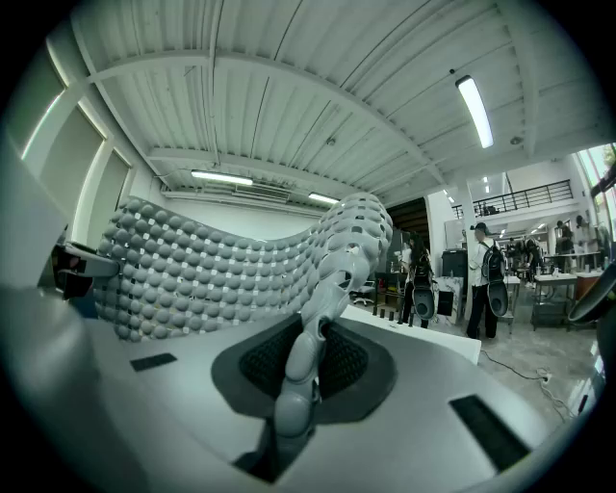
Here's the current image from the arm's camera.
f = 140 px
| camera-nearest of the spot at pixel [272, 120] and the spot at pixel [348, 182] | The spot at pixel [272, 120]. |
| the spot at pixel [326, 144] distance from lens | 197 cm. |
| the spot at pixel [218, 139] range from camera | 171 cm. |
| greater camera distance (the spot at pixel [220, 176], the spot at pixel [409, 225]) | The spot at pixel [409, 225]. |
